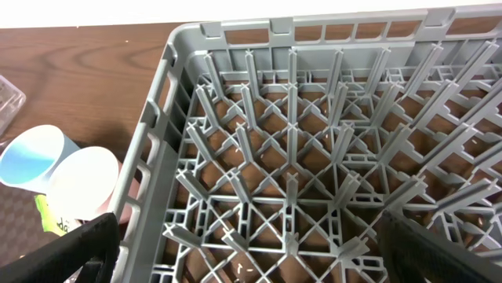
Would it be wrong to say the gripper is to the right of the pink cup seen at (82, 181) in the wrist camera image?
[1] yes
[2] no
2
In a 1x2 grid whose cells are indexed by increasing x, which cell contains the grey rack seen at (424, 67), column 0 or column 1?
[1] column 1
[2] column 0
1
